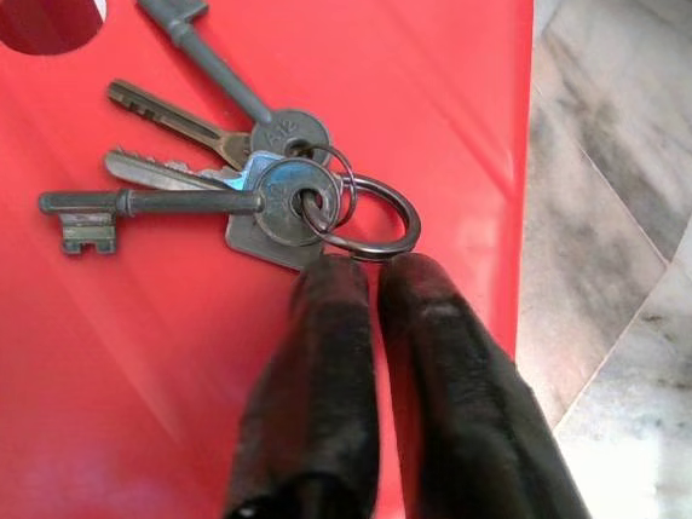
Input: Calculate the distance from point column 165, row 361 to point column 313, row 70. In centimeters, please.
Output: Roughly 7.9 cm in a straight line.
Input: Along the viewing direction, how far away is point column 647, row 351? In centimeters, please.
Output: 62.1 cm from the camera.
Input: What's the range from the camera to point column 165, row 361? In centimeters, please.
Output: The camera is 9.8 cm from point column 165, row 361.
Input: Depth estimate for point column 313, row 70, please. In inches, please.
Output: About 4.9 in from the camera.
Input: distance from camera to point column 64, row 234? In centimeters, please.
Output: It's 10.5 cm away.
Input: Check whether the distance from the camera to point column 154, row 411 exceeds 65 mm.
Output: yep
